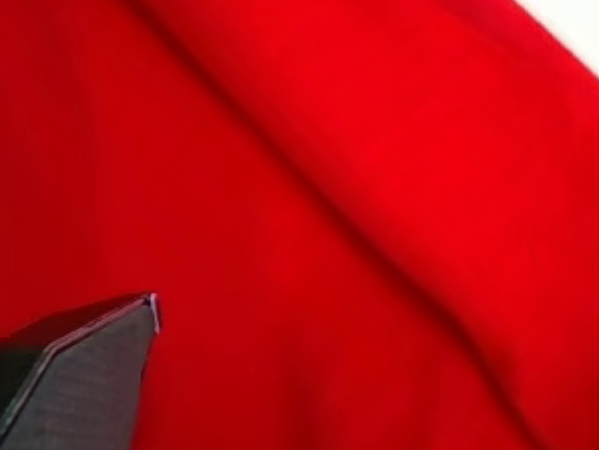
Question: Distance from the spot at (569,308) to the spot at (481,300), in centimetres?
Answer: 1.3 centimetres

Question: How far off is the spot at (119,143) from the spot at (282,55), in centimetres?
Answer: 3.1 centimetres

Question: Could you tell me how far apart the spot at (157,77) and the spot at (262,121) really are, in centimetres?
Answer: 2.2 centimetres

Question: In terms of distance to the camera, which is greater: the spot at (481,300) or the spot at (157,77)?
Answer: the spot at (157,77)

Question: Is the distance from the camera to the spot at (569,308) greater than the distance to the spot at (262,121)? Reply YES or NO.
Answer: NO

Question: How far away from the viewer does the spot at (131,133) sit, in centimetres?
Answer: 13.6 centimetres

